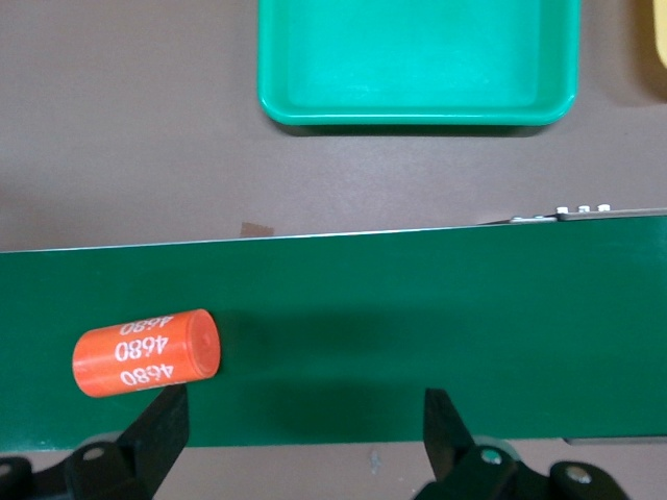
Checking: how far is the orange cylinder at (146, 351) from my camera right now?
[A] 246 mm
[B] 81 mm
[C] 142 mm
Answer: [A]
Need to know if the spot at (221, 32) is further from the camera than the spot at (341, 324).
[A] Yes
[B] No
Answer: [A]
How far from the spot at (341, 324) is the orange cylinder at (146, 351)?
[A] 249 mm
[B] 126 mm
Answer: [B]
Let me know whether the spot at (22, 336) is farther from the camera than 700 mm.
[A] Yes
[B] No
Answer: [B]
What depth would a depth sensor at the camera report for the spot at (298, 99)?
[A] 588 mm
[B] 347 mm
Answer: [B]
